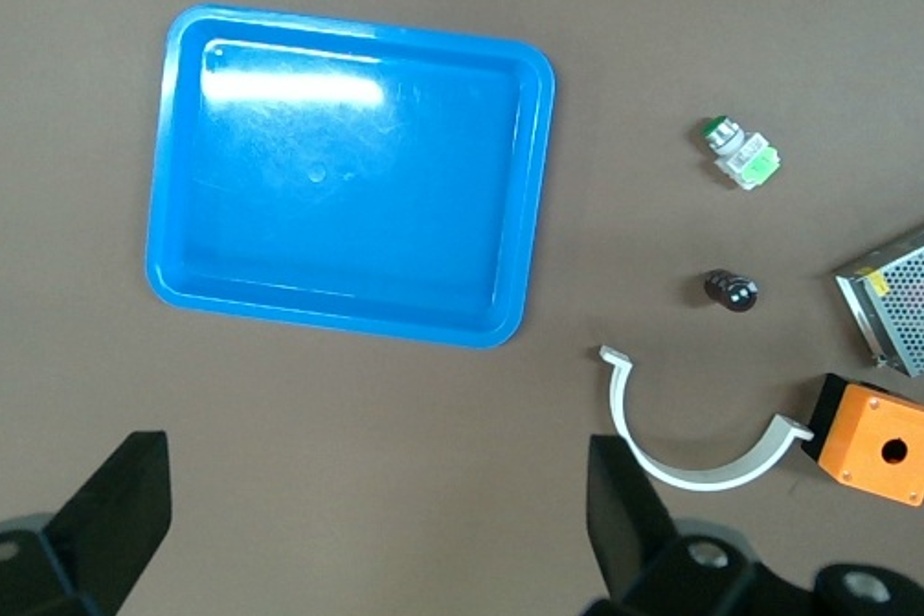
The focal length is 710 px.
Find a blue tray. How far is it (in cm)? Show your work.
Position in the image: (349, 171)
Edge pixels: (157, 150), (539, 200)
Size in the image = √((539 − 157)² + (200 − 150)²) = 385 px
Real size ≈ 33.3 cm
Depth = focal length × real size / size in the image = 710 × 33.3 / 385 = 61.4 cm
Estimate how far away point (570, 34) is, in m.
0.62
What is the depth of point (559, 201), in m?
0.63
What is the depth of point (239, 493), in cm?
66.7
